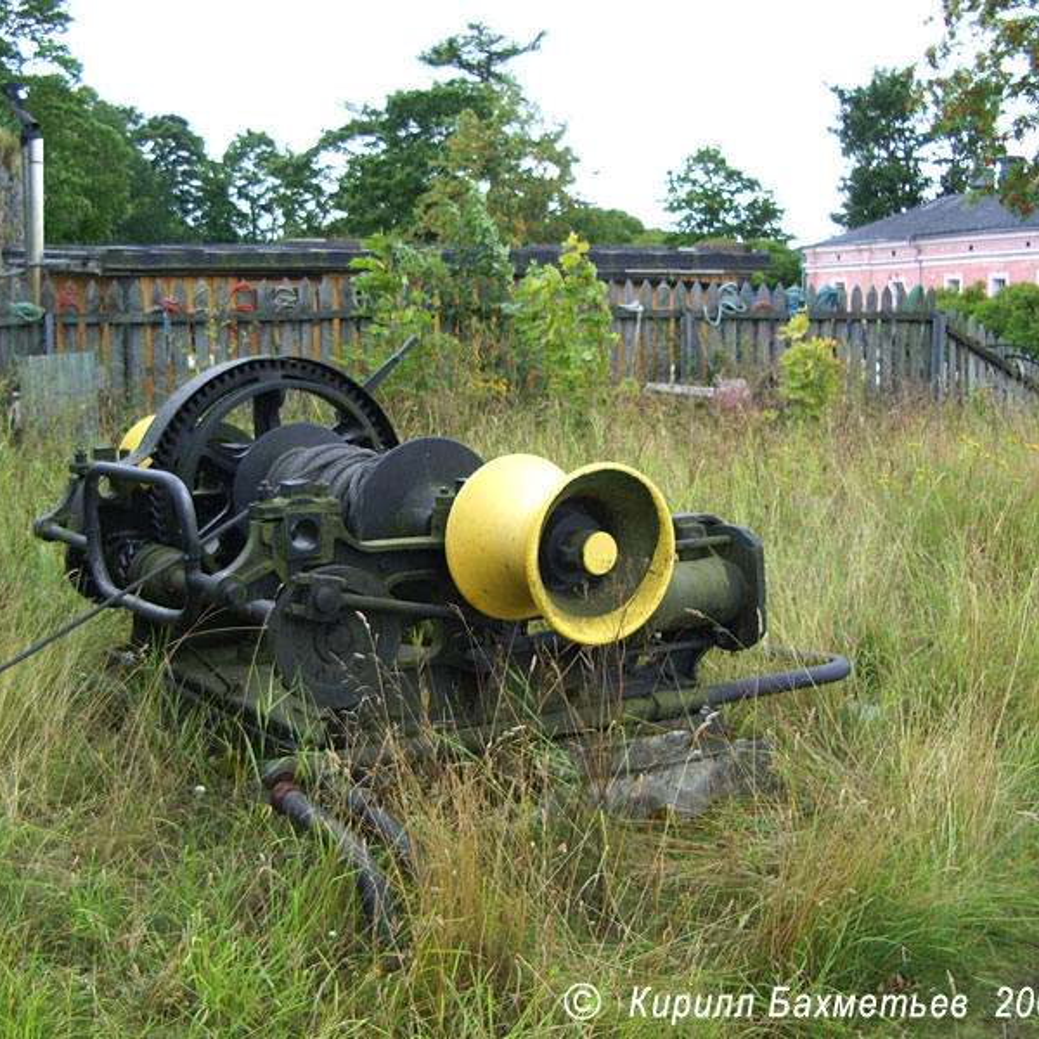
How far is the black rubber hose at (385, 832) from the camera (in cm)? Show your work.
Edges: (347, 789), (414, 860)
Actual size ≈ 23.7 cm
Size in pixels = sqrt((414 - 347)^2 + (860 - 789)^2) = 98 px
Focal length ≈ 1320 px
Depth = focal length * actual size / size in pixels = 1320 * 23.7 / 98 = 319.2 cm
